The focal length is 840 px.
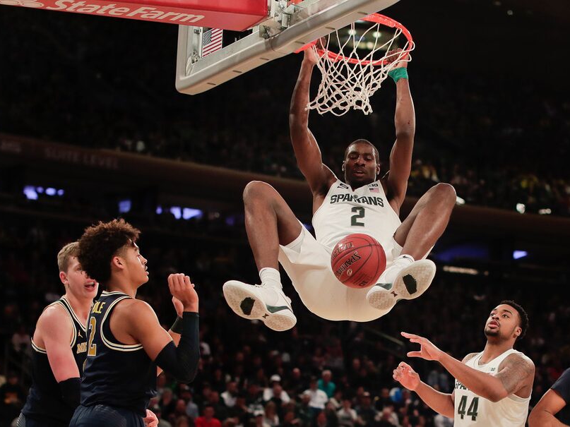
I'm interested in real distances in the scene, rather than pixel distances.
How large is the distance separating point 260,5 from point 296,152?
1361 mm

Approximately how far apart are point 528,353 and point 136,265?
14.7m

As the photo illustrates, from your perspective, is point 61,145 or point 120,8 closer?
point 120,8

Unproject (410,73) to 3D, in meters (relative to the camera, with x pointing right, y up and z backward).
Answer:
(3.57, 4.01, -23.97)

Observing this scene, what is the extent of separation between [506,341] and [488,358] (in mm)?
181

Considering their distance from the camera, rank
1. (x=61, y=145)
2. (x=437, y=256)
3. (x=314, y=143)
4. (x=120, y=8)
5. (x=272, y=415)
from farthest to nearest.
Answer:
(x=437, y=256), (x=61, y=145), (x=272, y=415), (x=314, y=143), (x=120, y=8)

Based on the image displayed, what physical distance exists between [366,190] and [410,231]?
1.95 ft

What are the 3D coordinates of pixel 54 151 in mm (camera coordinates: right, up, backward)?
(-4720, 1274, -17213)

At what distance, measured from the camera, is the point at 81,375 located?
15.9 feet

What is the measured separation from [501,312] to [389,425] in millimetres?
7280

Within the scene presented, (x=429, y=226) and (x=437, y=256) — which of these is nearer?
(x=429, y=226)

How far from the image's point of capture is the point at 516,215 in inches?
812

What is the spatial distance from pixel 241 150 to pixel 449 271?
592 centimetres

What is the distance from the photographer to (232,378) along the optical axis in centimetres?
1363

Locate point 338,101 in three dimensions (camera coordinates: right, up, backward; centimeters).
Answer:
(38, 78, -587)

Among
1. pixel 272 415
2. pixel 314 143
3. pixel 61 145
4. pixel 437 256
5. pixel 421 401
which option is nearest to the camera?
pixel 314 143

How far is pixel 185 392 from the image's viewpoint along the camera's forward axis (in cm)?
1166

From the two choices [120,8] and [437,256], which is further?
[437,256]

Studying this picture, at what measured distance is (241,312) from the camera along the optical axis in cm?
484

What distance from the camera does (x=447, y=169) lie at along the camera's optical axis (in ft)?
69.1

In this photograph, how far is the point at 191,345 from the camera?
3.97 metres

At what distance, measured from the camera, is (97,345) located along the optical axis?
3985mm

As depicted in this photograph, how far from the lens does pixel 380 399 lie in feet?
45.0
